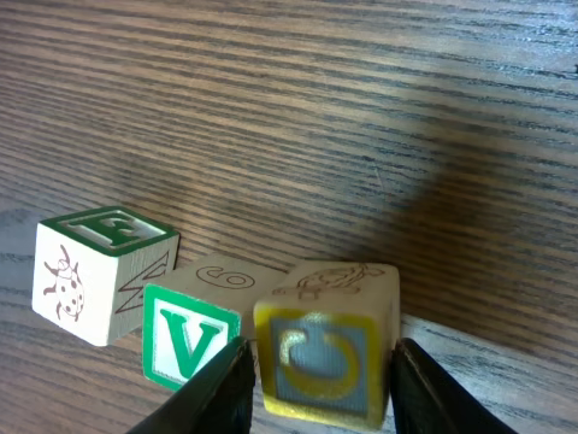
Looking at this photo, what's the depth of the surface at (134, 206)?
14.4 cm
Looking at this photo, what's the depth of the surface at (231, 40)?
11.7 cm
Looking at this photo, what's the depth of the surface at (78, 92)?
14.5 cm
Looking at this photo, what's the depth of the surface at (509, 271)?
9.7 cm
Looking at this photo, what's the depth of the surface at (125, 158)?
14.2 cm
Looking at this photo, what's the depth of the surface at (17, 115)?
16.0 cm
